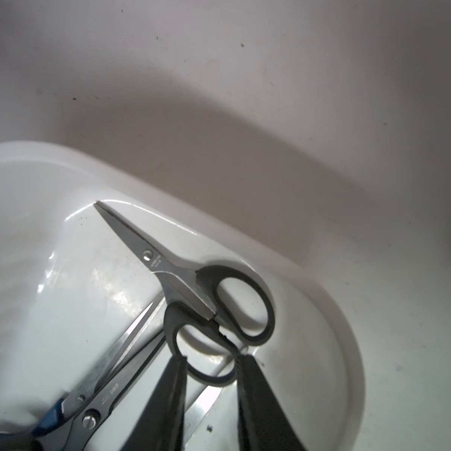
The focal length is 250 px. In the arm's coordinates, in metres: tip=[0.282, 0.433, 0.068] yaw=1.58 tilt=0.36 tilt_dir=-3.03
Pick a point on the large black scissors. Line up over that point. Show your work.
Large black scissors: pixel (201, 280)
Where the gripper would land: (211, 311)
Offset right in the picture ≈ -0.005 m
Offset up in the picture ≈ 0.017 m
Picture right, in the arm's axes = (cos(yaw), sin(yaw)) = (cos(1.58), sin(1.58)) = (-0.009, 1.000)
Picture up, in the arm's axes = (-sin(yaw), cos(yaw)) = (-1.000, -0.009)
Move = offset right * picture right + offset up * picture up = -0.005 * (-0.009, 1.000) + 0.017 * (-1.000, -0.009) = (-0.017, -0.005) m
Goal = tip + move = (0.282, 0.433) + (-0.017, -0.005) = (0.265, 0.428) m
Distance to move = sqrt((-0.017)^2 + (-0.005)^2) = 0.018 m
Already lined up (within 0.02 m)? 0.018 < 0.02, so yes
